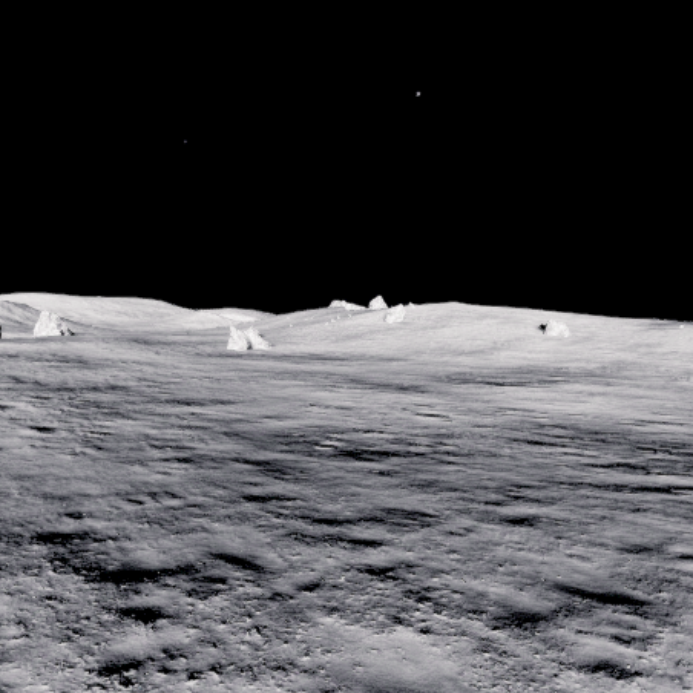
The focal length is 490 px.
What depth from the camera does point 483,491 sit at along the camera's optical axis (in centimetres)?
1298

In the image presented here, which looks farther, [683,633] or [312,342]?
[312,342]

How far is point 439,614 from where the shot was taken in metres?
7.18

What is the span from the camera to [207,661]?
5.80 meters

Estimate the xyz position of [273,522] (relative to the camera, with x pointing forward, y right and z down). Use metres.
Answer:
(10.06, -1.51, 3.54)

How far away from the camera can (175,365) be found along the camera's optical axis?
42.7 meters

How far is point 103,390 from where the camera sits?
90.1 ft

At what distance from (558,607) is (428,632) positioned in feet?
7.20

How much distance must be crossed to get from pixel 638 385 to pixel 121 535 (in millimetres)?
43025

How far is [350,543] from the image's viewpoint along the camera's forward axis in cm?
929

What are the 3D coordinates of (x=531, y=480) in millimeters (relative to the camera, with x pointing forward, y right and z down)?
(14248, 5090, 3720)

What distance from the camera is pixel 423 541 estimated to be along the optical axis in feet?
31.5

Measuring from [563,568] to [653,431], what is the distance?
1788 cm

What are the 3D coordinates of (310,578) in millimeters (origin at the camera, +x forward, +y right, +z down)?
(7891, -594, 3636)

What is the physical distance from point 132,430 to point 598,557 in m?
15.0

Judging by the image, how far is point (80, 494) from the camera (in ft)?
35.7

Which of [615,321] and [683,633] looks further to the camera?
[615,321]

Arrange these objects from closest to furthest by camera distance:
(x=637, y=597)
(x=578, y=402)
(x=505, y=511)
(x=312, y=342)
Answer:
1. (x=637, y=597)
2. (x=505, y=511)
3. (x=578, y=402)
4. (x=312, y=342)

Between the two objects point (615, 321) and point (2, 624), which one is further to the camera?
point (615, 321)

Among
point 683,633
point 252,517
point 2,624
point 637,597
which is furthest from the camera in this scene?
point 252,517

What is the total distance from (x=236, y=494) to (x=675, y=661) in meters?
8.32

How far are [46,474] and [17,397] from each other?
13.9 meters

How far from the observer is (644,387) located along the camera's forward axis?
41049 mm
